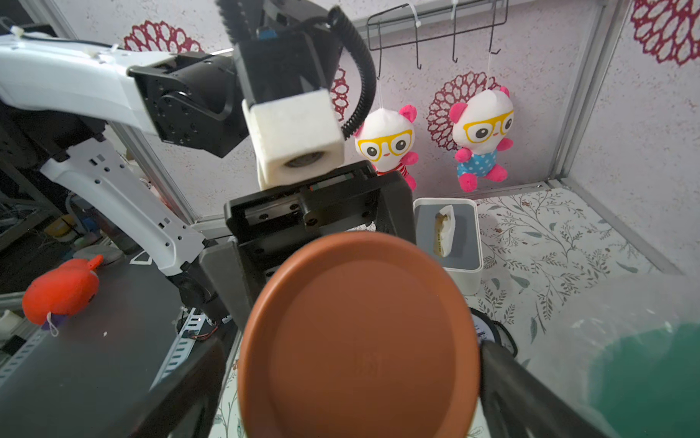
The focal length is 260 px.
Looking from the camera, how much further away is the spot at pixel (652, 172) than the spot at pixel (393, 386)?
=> 0.359 meters
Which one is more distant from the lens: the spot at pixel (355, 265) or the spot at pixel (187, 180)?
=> the spot at pixel (187, 180)
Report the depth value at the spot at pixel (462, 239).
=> 0.465 meters
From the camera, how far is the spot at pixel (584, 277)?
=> 0.429 meters
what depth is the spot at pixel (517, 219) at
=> 0.546 meters
